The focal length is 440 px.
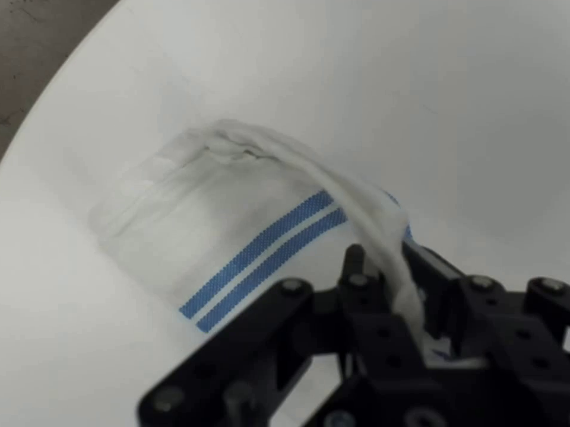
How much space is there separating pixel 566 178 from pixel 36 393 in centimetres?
39.7

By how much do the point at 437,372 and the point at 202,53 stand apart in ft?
0.71

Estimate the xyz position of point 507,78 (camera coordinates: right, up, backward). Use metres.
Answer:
(0.124, 0.075, -0.236)

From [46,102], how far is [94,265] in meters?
0.11

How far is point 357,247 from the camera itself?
0.504ft

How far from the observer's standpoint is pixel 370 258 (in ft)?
0.48

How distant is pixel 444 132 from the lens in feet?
0.81

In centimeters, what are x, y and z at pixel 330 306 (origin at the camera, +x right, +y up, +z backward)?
(1.3, -2.6, -12.2)

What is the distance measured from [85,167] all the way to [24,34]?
0.91m

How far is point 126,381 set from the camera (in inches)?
12.78

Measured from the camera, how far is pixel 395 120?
0.25m

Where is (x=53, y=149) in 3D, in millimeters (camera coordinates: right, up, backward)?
(-145, 40, -282)

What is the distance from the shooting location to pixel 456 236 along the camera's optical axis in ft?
0.86

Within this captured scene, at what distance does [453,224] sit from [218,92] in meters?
0.16

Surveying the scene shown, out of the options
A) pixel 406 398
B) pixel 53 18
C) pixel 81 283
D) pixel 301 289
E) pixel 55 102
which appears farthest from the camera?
pixel 53 18

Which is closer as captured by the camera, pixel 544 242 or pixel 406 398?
pixel 406 398

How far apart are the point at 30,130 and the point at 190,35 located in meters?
0.12

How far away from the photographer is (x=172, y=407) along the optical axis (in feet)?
0.27

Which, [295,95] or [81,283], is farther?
[81,283]

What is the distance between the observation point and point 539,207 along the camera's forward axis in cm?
25.2

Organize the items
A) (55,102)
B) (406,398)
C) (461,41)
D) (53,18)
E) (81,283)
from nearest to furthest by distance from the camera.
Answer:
(406,398) → (461,41) → (55,102) → (81,283) → (53,18)

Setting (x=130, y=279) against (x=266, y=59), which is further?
(x=130, y=279)

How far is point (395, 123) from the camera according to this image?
0.815 ft
